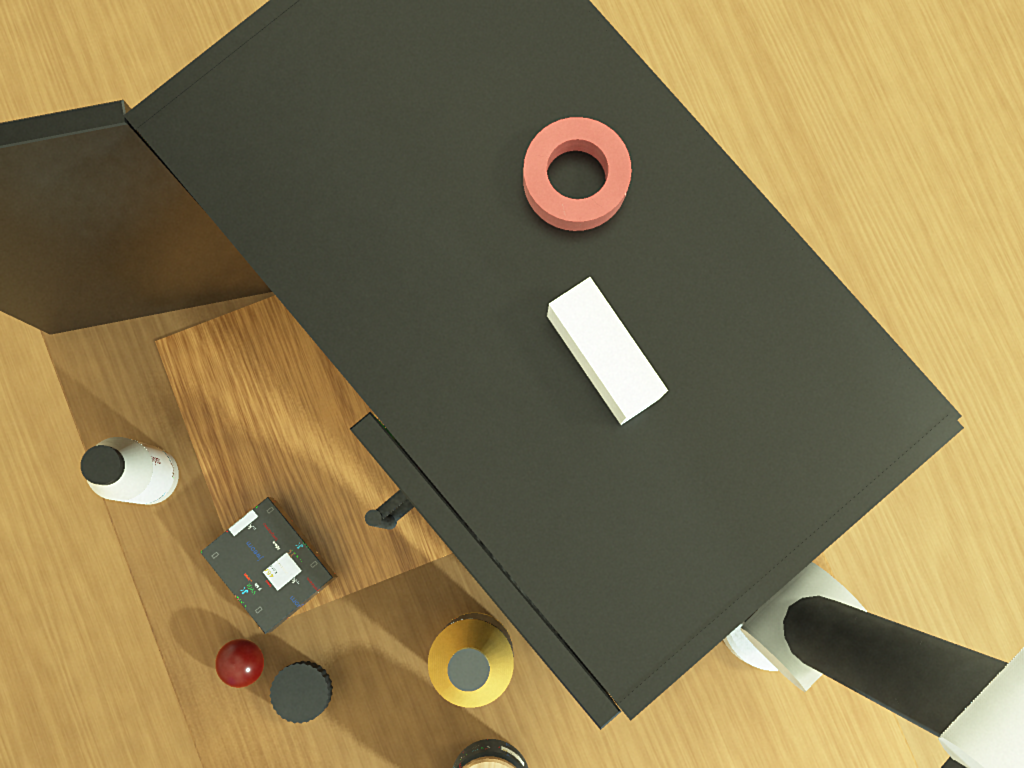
I need the actual distance from the bottle @ (471,660) to the cap @ (301,692), not the on-screen one. Answer in a sentence. Answer: The real-world distance between the bottle @ (471,660) and the cap @ (301,692) is approximately 21.1 centimeters.
When you look at this photo, can you tell me which of the two, the cap @ (301,692) or the bottle @ (471,660), is positioned farther away from the camera that took it? Answer in a sentence. Answer: Between the cap @ (301,692) and the bottle @ (471,660), the one lying at greater depth is the cap.
From where this photo was taken, how far away is the box @ (268,564)? Answer in a sentence. Answer: The range from the camera to the box @ (268,564) is 106.2 centimeters.
closer to camera: the spot at (301,677) or the block @ (605,350)? Answer in a sentence. Answer: Between the spot at (301,677) and the block @ (605,350), the lens is nearest to the block @ (605,350).
Range to the spot at (264,595)? Answer in a sentence. Answer: The estimated depth of the spot at (264,595) from the camera is 105.8 centimeters.
Estimate depth: the spot at (58,287). Answer in a sentence. Answer: Along the camera's viewing axis, the spot at (58,287) is 97.3 centimeters out.
